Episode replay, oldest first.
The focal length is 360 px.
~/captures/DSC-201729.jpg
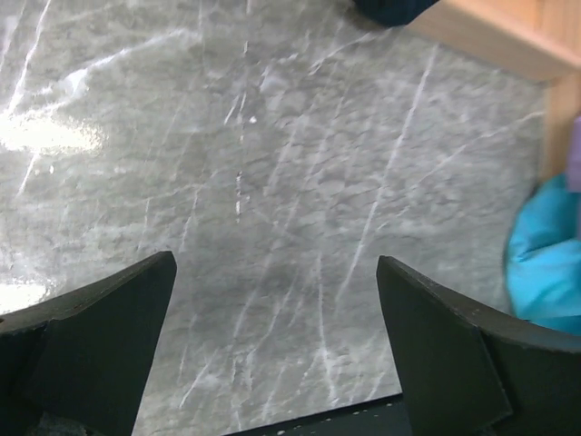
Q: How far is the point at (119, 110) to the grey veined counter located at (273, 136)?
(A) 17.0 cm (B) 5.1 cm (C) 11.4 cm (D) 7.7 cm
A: (C)
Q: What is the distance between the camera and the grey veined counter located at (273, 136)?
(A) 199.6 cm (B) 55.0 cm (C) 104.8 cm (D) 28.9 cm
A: (D)
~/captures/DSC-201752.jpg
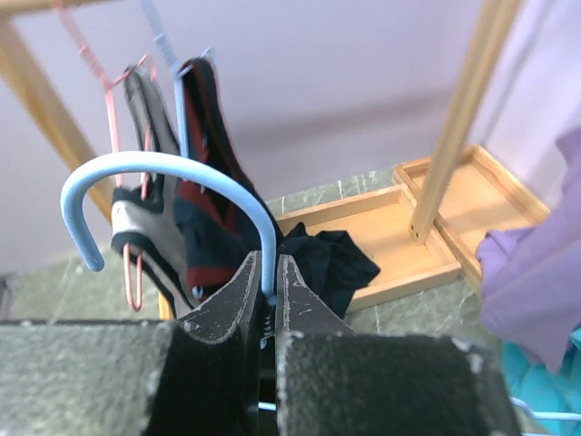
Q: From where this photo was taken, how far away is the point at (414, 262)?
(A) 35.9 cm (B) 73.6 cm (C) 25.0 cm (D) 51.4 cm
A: (B)
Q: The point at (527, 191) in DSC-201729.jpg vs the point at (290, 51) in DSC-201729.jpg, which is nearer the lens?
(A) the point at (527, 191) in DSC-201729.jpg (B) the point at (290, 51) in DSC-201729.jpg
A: (B)
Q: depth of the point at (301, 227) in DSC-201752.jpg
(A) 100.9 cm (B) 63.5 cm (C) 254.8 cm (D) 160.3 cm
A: (B)
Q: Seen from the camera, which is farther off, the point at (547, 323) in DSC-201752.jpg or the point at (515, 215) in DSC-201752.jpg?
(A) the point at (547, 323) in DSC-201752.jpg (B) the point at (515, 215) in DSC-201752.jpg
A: (B)
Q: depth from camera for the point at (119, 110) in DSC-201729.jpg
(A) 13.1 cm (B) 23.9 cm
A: (B)
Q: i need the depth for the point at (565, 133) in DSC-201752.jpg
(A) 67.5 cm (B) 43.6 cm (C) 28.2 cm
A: (A)
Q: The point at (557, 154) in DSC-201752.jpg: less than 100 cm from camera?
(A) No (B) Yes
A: (B)
